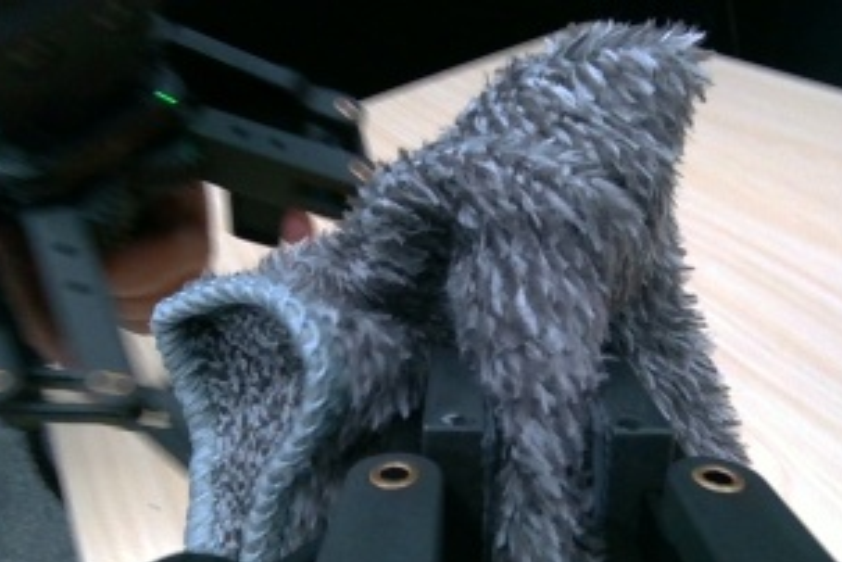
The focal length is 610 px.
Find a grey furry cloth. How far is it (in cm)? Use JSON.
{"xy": [526, 310], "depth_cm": 7.7}
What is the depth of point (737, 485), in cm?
6.7
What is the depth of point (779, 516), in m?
0.061
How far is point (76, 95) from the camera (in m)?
0.144
